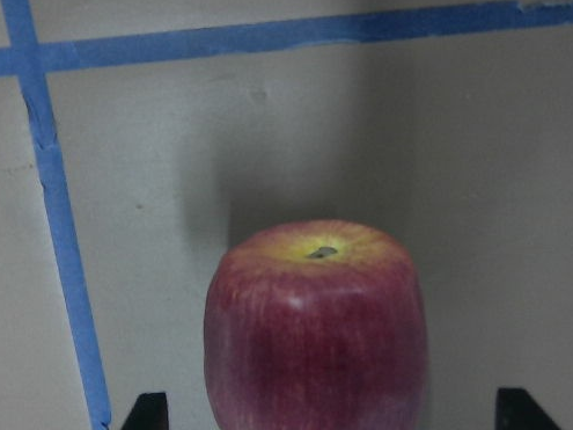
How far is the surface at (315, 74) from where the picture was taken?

Approx. 19.4 centimetres.

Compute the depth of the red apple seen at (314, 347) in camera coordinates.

Approx. 14.5 centimetres.

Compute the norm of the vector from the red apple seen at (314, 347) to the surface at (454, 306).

Approx. 9.6 centimetres.

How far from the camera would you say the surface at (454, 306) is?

Approx. 21.9 centimetres.

